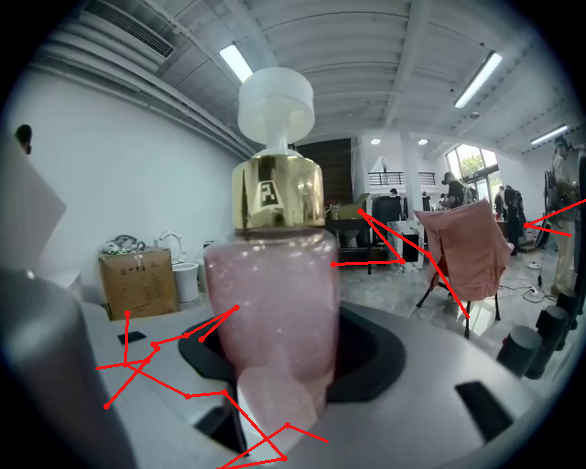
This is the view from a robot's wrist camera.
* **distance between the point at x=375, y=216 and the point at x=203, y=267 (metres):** 3.1
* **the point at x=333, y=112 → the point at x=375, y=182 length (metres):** 6.7
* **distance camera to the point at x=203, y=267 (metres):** 1.5
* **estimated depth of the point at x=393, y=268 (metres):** 2.0
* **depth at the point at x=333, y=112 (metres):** 2.1
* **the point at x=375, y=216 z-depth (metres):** 2.6
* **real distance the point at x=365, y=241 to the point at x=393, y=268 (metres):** 0.8
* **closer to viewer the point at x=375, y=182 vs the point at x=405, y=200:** point at x=405, y=200
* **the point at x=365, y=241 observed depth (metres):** 2.6
